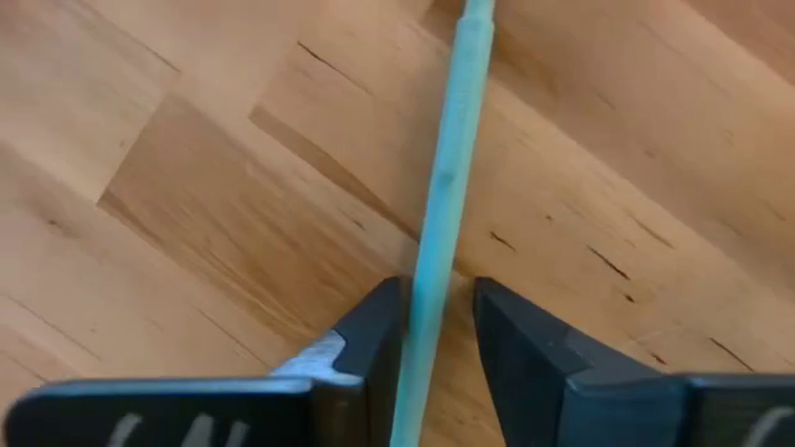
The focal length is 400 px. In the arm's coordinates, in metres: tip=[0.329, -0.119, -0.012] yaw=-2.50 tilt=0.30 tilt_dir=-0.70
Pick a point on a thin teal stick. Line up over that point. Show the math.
Thin teal stick: pixel (444, 186)
Where the gripper would land: (444, 291)
Offset right in the picture ≈ 0.000 m
Offset up in the picture ≈ 0.028 m
Picture right, in the arm's axes = (cos(yaw), sin(yaw)) = (cos(-2.50), sin(-2.50)) = (-0.801, -0.598)
Picture up, in the arm's axes = (-sin(yaw), cos(yaw)) = (0.598, -0.801)
Move = offset right * picture right + offset up * picture up = 0.000 * (-0.801, -0.598) + 0.028 * (0.598, -0.801) = (0.017, -0.022) m
Target = tip + move = (0.329, -0.119) + (0.017, -0.022) = (0.346, -0.141) m
Length of the move = sqrt(0.017^2 + (-0.022)^2) = 0.028 m
Lined up already (within 0.02 m)? 0.028 >= 0.02, so no
